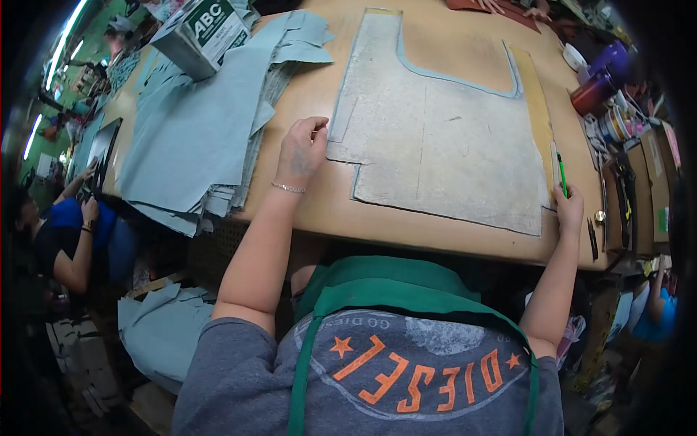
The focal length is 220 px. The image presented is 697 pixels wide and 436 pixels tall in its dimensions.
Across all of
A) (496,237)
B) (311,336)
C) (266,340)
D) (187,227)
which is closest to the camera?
(311,336)

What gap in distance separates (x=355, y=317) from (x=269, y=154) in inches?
12.33

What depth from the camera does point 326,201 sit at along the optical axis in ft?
1.132

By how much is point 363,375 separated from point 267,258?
172 millimetres

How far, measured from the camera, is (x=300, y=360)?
141mm

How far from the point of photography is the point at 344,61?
1.200ft

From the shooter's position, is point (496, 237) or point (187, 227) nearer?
point (496, 237)

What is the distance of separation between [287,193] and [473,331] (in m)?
0.259

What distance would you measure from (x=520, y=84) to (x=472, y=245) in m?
0.403

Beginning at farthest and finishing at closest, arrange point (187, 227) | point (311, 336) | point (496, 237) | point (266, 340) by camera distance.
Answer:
point (187, 227) > point (496, 237) > point (266, 340) > point (311, 336)

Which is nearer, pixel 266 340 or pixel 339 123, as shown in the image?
pixel 266 340

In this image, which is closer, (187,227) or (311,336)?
(311,336)

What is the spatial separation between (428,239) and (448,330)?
0.175m

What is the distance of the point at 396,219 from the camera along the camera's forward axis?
0.328m

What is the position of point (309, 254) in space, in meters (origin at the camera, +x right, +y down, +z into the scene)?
(-0.077, 0.066, 0.464)

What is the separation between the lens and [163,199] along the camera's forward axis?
1.125 feet

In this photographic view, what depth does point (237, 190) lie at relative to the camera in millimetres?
343

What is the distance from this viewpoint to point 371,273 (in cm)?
33.1

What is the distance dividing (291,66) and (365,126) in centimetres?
21.2

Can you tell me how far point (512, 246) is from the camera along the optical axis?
299mm

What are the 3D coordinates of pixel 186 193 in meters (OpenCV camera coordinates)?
(-0.292, -0.054, 0.330)

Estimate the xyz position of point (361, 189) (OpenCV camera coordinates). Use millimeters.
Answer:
(23, -51, 340)

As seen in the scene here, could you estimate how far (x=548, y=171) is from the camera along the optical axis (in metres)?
0.298
